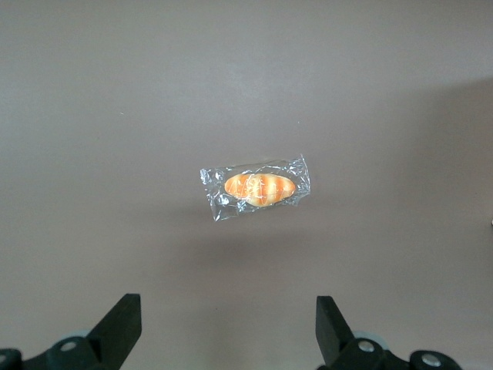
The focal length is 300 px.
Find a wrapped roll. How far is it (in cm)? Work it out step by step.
Pixel: (259, 189)
Endpoints: (225, 190), (296, 190)
Span in the image = 296 - 225 = 71 px
Actual span: about 12.9 cm
Distance from the camera = focal length * actual span / span in the image = 300 * 12.9 / 71 = 54.5 cm
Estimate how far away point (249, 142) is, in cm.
53.5
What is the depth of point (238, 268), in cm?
57.6
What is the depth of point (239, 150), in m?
0.54
